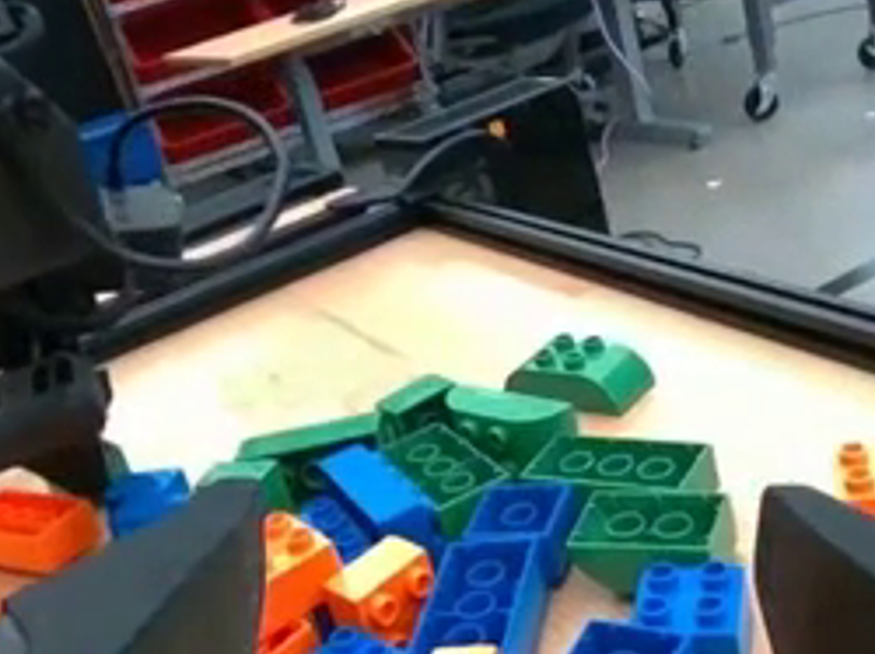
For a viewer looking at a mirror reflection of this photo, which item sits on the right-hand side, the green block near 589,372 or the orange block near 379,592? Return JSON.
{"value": "the orange block"}
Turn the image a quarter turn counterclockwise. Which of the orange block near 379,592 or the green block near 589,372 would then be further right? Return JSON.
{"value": "the orange block"}
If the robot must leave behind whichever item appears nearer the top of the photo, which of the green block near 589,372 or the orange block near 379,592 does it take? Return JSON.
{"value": "the orange block"}
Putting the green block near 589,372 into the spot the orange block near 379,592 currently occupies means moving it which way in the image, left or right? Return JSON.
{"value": "left"}
